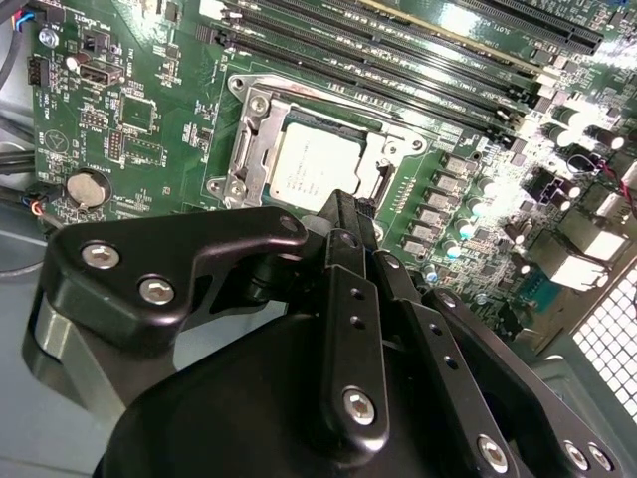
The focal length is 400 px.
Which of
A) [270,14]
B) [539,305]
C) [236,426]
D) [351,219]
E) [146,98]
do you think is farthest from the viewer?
[539,305]

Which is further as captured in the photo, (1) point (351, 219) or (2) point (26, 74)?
(2) point (26, 74)

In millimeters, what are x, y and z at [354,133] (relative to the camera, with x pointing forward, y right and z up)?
(196, 19, 51)

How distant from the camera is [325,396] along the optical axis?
0.206 ft

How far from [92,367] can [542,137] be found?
21.6 cm

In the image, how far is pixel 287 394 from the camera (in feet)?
0.225

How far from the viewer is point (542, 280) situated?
0.771 feet

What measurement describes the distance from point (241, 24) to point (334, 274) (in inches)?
5.25

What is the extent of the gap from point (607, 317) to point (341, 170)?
15.5 cm

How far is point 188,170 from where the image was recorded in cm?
21.1

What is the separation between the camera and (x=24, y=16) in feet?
0.517

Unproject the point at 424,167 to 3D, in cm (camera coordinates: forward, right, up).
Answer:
(20.8, 5.7, 3.7)

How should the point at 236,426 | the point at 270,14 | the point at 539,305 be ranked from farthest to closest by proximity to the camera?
the point at 539,305
the point at 270,14
the point at 236,426

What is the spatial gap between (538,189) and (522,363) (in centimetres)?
13.8

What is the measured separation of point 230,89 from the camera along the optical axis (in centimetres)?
18.9

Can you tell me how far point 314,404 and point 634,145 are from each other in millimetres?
218

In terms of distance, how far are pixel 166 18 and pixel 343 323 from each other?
16.6 cm

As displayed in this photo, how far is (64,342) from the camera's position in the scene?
0.070 m

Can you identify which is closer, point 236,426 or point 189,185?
point 236,426

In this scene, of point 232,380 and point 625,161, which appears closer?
point 232,380

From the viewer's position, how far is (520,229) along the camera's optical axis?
0.737 feet

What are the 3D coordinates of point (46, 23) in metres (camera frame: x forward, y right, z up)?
(0.177, -0.123, 0.097)

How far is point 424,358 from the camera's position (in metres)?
0.083
